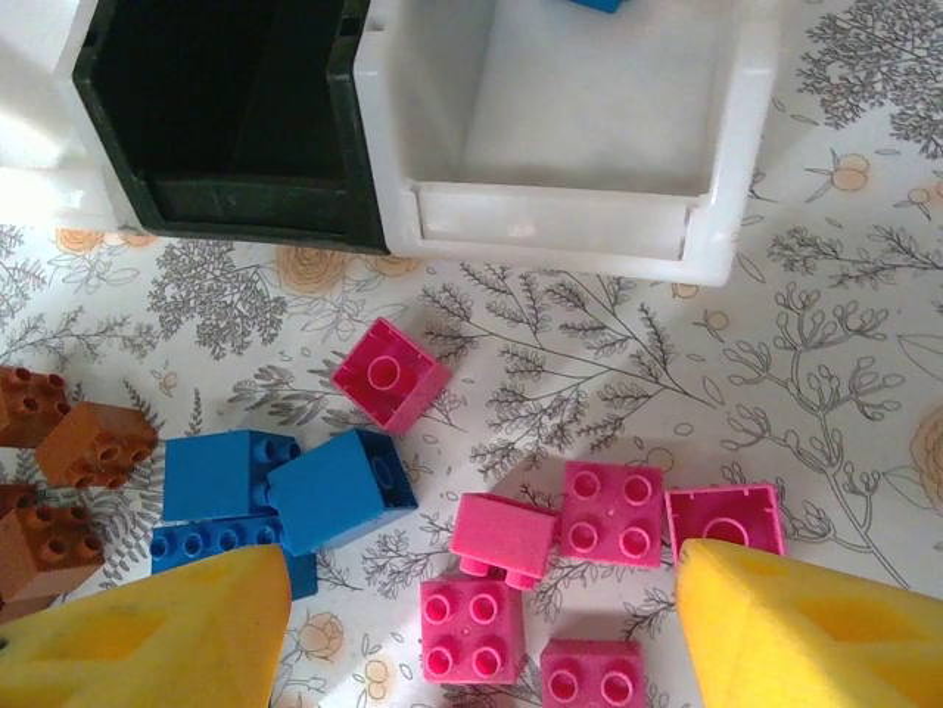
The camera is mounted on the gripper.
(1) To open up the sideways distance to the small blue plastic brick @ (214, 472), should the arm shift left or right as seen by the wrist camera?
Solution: Right
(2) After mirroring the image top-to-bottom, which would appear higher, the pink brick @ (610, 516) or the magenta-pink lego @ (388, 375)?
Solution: The pink brick
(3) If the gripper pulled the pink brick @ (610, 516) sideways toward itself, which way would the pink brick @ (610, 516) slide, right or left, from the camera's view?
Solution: Left
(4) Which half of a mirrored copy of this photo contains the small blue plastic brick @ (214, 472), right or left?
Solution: Right
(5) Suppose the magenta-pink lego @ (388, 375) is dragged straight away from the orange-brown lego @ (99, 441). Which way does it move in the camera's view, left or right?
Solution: Right
